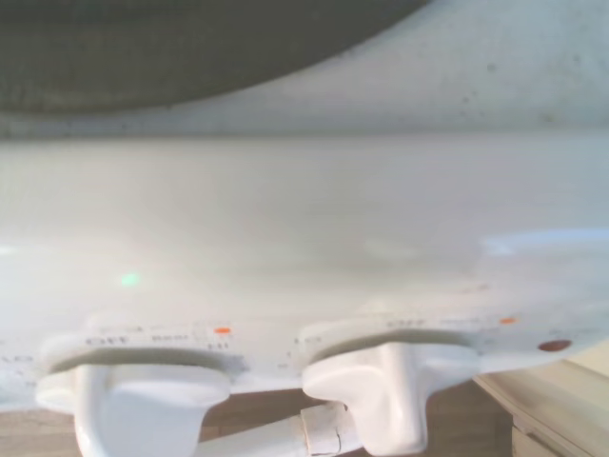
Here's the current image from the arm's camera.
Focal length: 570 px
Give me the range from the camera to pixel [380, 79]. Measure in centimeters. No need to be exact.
approx. 11 cm
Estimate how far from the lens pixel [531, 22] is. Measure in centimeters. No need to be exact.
approx. 11 cm
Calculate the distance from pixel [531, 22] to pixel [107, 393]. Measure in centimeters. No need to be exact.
approx. 12 cm
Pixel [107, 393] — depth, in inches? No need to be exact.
approx. 5 in
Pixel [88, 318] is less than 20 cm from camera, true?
yes
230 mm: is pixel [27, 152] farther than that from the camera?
no
